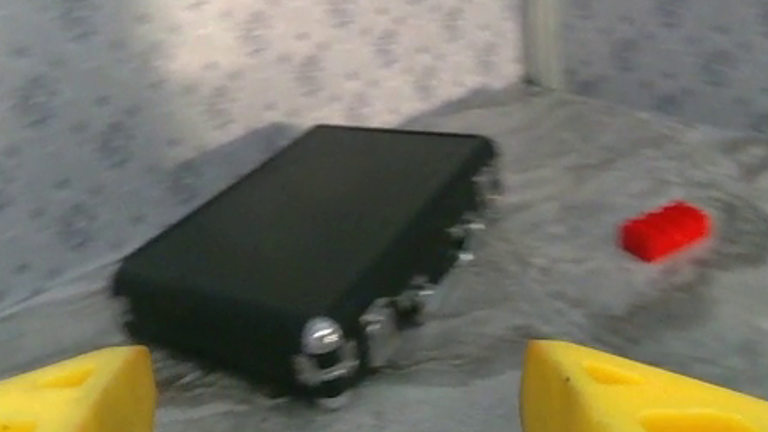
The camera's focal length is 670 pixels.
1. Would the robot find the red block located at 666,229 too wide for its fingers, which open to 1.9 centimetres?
Yes
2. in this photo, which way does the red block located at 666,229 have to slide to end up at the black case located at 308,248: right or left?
Left
